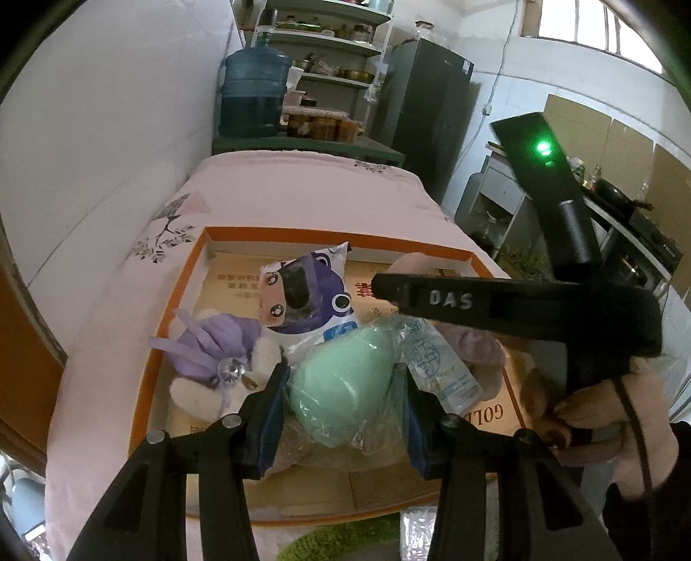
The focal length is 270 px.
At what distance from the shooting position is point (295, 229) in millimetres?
236

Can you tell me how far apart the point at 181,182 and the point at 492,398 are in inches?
25.33

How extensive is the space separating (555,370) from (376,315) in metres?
0.152

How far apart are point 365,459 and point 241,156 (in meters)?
0.614

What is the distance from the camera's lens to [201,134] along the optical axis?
22.72 inches

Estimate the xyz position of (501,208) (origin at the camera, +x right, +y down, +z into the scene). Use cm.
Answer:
(93.7, -55.1, 128.9)

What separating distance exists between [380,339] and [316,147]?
1.016m

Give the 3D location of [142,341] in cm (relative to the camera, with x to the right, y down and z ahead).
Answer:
(-14.7, 2.9, 15.3)

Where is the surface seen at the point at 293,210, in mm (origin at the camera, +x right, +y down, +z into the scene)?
(-67, -126, 349)

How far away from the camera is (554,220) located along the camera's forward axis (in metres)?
0.075

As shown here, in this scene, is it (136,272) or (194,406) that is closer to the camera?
(194,406)

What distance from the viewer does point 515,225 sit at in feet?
3.728

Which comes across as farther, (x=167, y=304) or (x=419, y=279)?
(x=167, y=304)

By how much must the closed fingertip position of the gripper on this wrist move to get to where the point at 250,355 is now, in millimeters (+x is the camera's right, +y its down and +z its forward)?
(-48, -6, 2)

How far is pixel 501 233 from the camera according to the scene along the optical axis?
1316 millimetres

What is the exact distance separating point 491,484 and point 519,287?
0.108m

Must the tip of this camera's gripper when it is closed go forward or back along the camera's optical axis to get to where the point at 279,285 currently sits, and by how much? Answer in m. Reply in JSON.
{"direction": "forward", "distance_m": 0.045}

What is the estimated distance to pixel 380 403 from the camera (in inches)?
4.05

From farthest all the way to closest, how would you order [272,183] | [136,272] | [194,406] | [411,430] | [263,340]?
[272,183] → [136,272] → [263,340] → [194,406] → [411,430]

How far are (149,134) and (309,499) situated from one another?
0.467 m

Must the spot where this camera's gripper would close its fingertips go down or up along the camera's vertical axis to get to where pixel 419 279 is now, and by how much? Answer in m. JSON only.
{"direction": "up", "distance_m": 0.045}

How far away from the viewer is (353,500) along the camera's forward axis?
0.112 metres

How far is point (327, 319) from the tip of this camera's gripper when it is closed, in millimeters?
36

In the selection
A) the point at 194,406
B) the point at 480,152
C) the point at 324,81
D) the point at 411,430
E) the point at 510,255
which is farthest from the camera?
the point at 480,152

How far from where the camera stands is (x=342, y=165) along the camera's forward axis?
553mm

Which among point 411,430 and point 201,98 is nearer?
point 411,430

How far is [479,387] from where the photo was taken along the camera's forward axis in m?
0.139
